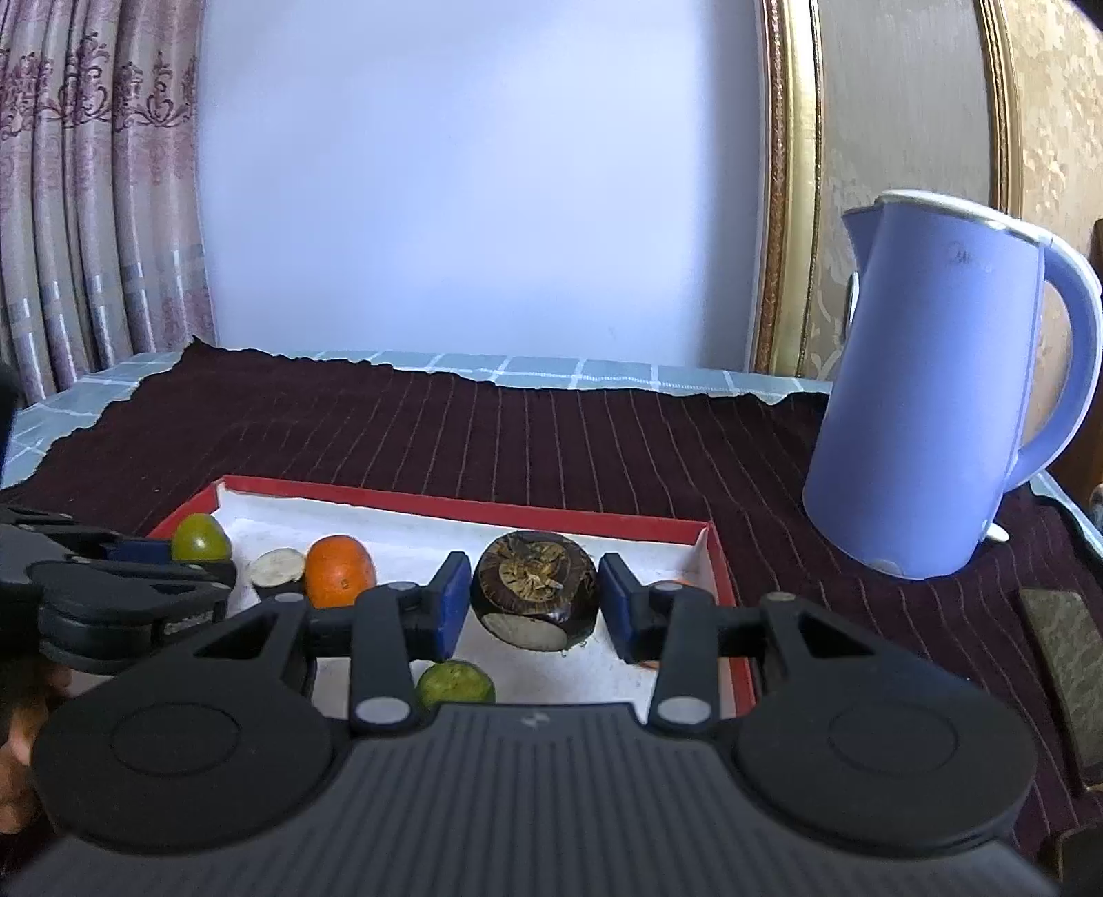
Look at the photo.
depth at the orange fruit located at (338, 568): 9 in
